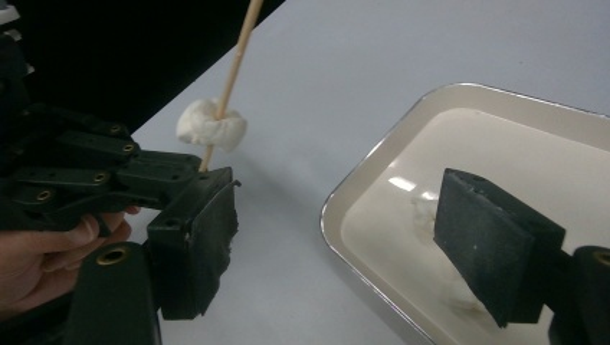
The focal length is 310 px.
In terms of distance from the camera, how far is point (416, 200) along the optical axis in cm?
20.1

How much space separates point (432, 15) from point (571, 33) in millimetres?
119

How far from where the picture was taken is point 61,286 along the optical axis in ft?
0.604

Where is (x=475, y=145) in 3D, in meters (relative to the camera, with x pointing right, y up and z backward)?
(0.114, 0.017, -0.207)

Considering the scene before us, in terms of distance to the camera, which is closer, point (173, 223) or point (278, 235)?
point (173, 223)

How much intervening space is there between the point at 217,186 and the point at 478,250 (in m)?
0.074

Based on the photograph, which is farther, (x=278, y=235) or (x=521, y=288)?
(x=278, y=235)

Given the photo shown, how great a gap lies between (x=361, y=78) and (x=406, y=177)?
0.125 m

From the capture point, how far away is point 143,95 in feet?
2.696

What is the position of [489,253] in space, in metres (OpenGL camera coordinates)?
(0.047, -0.021, -0.079)

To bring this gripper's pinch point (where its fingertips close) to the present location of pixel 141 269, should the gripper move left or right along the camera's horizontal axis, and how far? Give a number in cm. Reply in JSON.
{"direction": "left", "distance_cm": 4.1}

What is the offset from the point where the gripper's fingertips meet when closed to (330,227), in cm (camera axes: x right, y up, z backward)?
(0.8, -3.0, -9.2)

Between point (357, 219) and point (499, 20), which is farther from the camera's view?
point (499, 20)

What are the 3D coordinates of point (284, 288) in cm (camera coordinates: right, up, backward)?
(-1.3, -7.7, -20.8)

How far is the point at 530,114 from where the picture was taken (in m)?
0.194

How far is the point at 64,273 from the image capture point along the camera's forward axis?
184mm

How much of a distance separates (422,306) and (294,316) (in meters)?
0.077

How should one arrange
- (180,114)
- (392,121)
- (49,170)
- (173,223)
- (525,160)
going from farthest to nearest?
(180,114) > (392,121) > (525,160) > (49,170) > (173,223)

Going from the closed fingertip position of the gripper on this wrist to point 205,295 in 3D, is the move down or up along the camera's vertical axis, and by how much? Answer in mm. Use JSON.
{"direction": "down", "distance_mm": 23}

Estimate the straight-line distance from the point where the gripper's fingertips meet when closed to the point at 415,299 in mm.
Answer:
100

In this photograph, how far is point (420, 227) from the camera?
0.625 feet

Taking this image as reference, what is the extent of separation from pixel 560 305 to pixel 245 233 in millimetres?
210

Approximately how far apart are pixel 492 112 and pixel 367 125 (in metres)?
0.090

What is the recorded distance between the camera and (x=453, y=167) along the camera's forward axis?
20.4cm

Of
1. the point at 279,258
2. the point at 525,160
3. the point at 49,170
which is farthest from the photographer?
the point at 279,258

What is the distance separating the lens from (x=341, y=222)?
0.213 m

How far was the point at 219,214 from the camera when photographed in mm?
86
